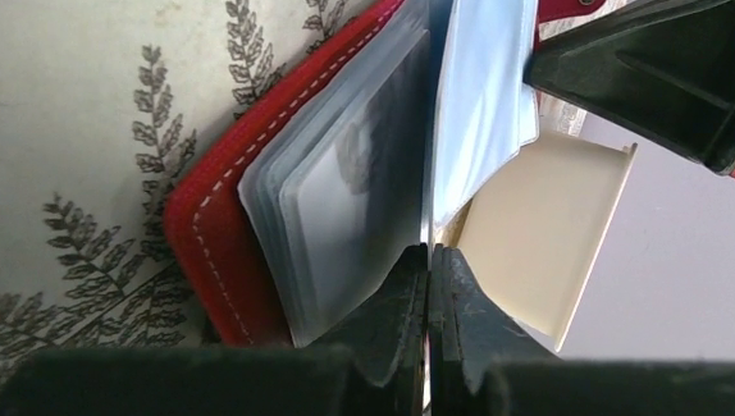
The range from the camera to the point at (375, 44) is 11.3 cm.
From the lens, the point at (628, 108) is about 20.3 cm away.
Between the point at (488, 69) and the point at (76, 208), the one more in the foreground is the point at (76, 208).
